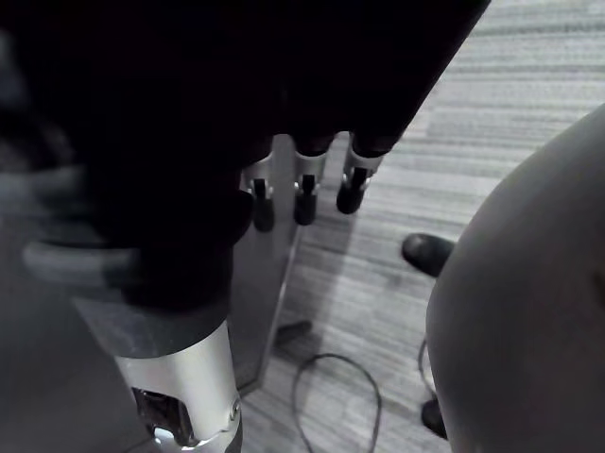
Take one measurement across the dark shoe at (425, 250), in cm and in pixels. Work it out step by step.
Physical span ≈ 6.8 cm
Edge pixels: (417, 268), (433, 236)
Span in the image = √((433 − 417)² + (268 − 236)²) = 36 px
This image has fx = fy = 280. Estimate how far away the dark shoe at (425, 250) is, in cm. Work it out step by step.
Depth = focal length × physical span ÷ span in the image = 280 × 6.8 ÷ 36 = 52.9 cm
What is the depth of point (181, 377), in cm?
9.4
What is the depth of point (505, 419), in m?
0.109
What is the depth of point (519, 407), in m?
0.104
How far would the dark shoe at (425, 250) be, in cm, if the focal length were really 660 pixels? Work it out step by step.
Depth = focal length × physical span ÷ span in the image = 660 × 6.8 ÷ 36 = 124.7 cm
